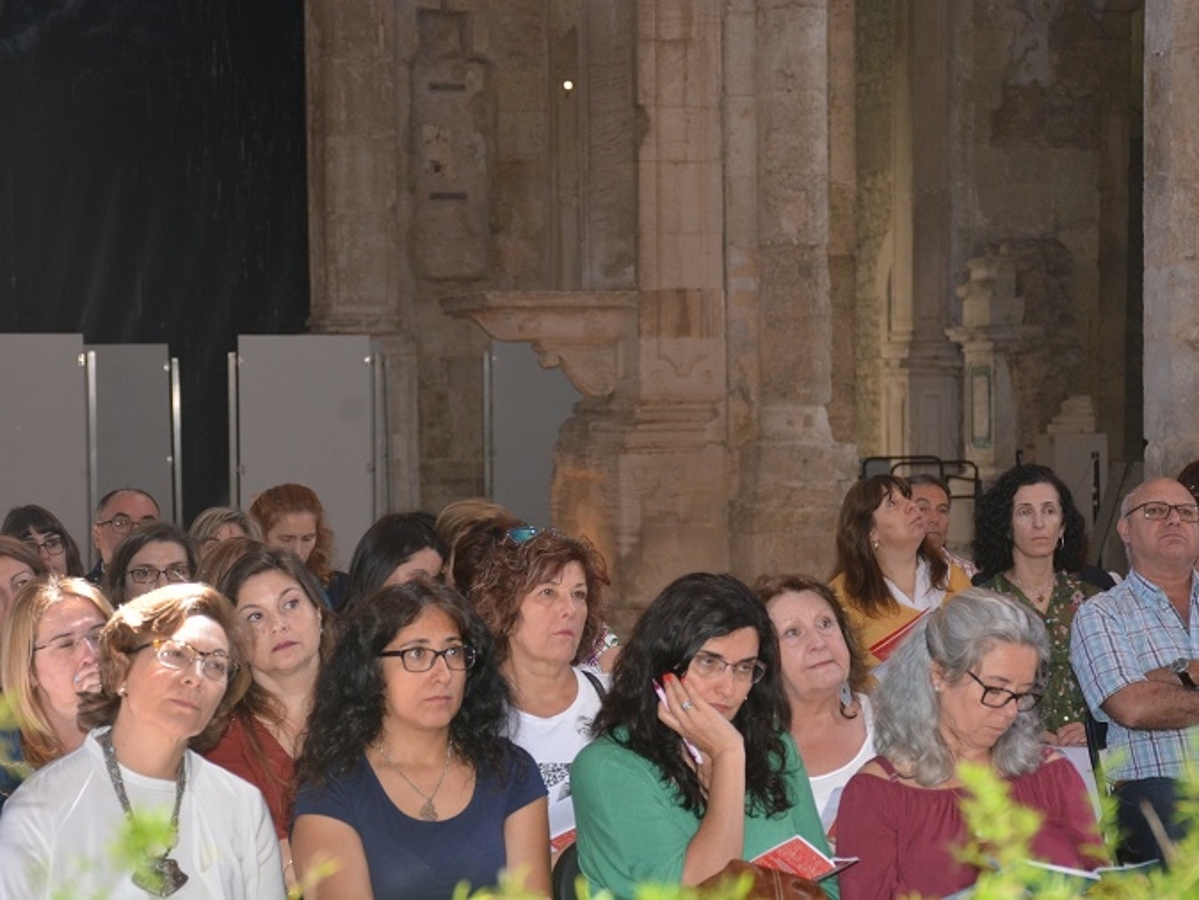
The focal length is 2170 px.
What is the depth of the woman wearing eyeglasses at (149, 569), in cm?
658.6
